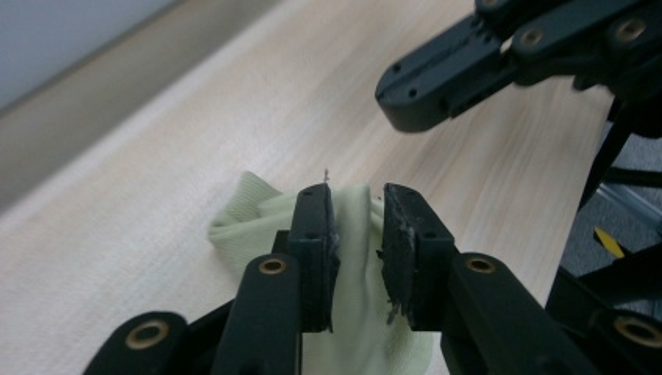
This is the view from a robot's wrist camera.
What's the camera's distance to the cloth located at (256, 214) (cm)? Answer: 14.7 centimeters
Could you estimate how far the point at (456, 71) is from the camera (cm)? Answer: 11.0 centimeters
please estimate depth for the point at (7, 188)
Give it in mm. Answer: 129 millimeters
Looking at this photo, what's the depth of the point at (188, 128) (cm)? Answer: 15.7 centimeters
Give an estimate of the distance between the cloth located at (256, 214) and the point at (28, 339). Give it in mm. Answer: 87 millimeters
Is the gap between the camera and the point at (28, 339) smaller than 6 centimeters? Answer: No
